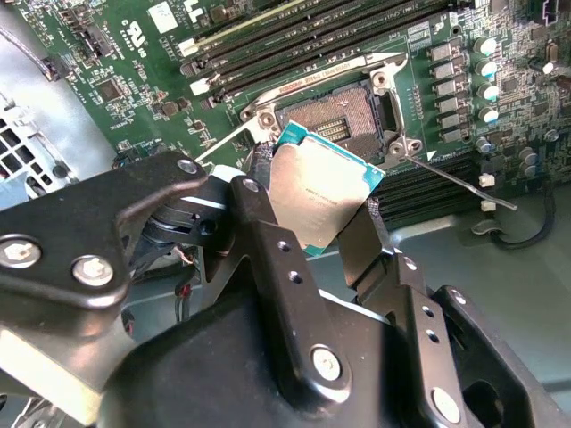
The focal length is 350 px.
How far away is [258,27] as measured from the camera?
189 millimetres

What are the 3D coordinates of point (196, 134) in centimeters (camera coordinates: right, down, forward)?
(-5.8, -5.1, 23.0)

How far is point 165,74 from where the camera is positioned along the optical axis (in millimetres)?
209

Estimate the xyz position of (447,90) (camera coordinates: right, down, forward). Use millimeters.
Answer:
(93, -70, 201)

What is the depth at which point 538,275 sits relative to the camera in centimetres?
20.1

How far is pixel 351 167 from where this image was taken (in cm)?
14.4

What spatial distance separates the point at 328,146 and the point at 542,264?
0.159 m

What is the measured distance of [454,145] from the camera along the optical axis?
0.227 metres

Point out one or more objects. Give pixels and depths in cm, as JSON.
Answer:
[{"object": "cpu", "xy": [328, 184], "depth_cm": 14.7}]

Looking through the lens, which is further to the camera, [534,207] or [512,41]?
[534,207]

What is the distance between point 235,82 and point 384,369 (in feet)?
0.586

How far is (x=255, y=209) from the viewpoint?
0.100m

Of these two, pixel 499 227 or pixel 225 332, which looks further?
pixel 499 227

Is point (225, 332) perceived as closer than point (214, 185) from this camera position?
Yes

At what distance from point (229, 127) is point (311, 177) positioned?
102 millimetres

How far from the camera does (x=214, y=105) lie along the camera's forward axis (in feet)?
0.710

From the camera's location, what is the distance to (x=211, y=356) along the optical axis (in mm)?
61

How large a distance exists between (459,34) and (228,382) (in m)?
0.210
